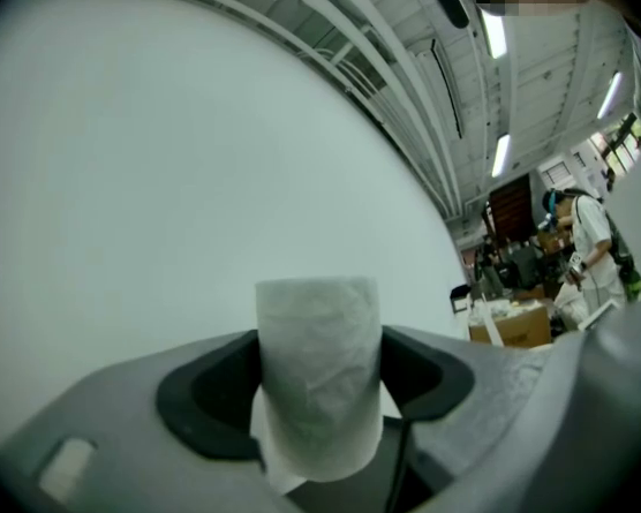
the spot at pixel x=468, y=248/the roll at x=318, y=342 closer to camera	The roll at x=318, y=342
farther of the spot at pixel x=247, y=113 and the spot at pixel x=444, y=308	The spot at pixel x=444, y=308
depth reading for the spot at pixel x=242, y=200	19.1 cm
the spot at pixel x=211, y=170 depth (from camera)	16.9 cm
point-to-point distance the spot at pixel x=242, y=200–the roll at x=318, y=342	18.0 cm
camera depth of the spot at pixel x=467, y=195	367.2 cm
